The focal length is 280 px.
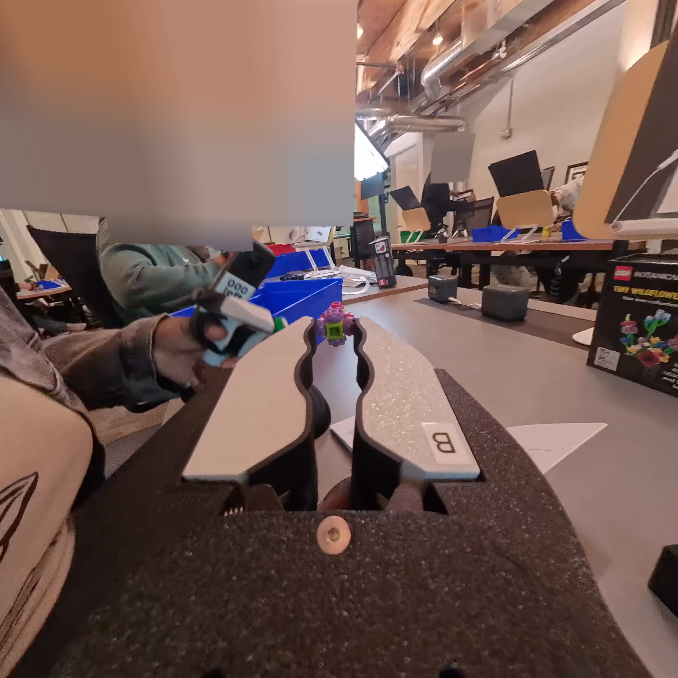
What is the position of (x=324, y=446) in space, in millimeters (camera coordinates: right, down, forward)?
(-14, 107, 281)

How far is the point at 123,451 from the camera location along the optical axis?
1.234 feet

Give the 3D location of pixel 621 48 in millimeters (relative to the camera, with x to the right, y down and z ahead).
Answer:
(3185, -3273, 3209)

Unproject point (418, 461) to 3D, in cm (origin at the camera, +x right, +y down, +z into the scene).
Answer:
(1.9, 2.9, 6.6)

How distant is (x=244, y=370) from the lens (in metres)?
0.093

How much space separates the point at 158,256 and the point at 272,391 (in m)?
1.063

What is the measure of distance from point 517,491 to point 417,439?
0.074 ft

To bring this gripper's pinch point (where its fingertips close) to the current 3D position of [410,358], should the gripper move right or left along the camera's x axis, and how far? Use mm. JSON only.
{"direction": "right", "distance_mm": 27}

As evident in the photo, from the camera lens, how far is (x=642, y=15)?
3.107m

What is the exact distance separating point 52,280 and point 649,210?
17.537ft

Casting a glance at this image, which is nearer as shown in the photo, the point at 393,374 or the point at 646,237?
the point at 393,374

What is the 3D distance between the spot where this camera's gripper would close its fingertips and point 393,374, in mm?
59

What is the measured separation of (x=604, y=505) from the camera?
0.643 ft

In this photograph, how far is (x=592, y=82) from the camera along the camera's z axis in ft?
11.452

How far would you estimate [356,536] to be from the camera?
5.0cm

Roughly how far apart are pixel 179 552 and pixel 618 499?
0.280 metres

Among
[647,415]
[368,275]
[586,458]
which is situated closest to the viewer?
[586,458]

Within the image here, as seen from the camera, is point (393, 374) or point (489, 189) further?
point (489, 189)

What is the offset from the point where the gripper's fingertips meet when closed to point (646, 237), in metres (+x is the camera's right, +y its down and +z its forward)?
(0.401, -0.124, 0.225)

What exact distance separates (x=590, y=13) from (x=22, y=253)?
25.298 ft

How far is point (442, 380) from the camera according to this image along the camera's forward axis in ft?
0.298

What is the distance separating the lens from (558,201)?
199.5cm

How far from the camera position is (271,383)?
0.088 m

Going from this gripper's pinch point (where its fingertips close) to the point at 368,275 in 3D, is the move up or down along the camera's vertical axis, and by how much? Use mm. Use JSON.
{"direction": "up", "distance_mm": 217}

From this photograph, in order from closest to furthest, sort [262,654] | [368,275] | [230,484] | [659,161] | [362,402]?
[262,654] < [230,484] < [362,402] < [659,161] < [368,275]

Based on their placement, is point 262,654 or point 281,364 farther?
point 281,364

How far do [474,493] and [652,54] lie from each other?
0.624 metres
